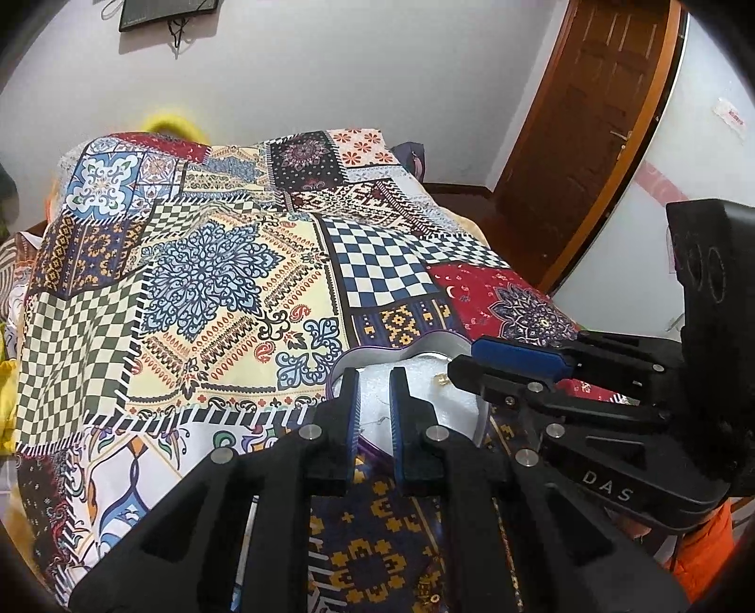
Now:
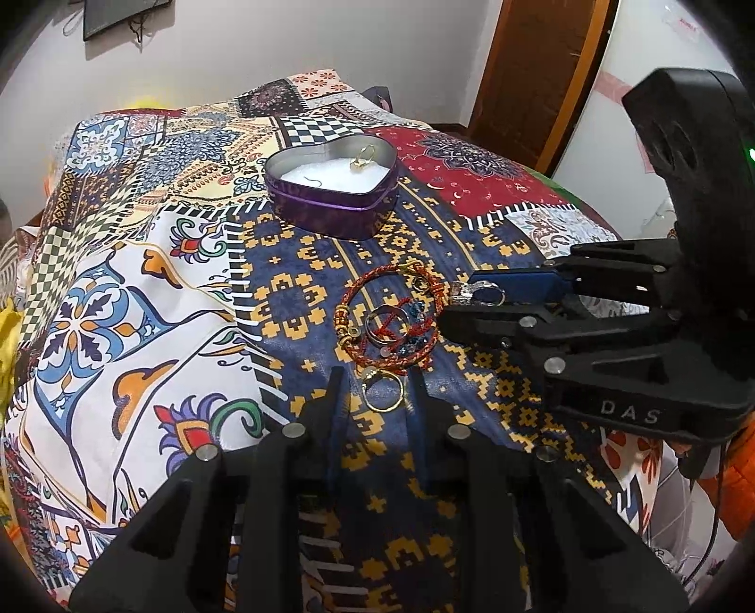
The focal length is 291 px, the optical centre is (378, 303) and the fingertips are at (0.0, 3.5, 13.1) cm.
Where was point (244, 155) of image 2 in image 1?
[285, 306]
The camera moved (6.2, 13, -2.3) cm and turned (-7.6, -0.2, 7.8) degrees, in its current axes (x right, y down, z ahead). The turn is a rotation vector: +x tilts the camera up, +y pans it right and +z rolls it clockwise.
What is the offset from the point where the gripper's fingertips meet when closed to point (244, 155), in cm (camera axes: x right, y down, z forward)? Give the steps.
Same point in image 1: (285, 306)
Lens distortion: too large to triangulate
Depth by eye ≈ 23.7 cm
Right of the camera ≈ -13.2 cm
Down from the camera ≈ -14.6 cm
Offset = (right, down, depth) − fingertips = (-13.2, -14.6, 23.7) − (0.0, 3.5, 13.1) = (-13.2, -18.1, 10.6) cm
Would the fingertips close on that exact spot? no
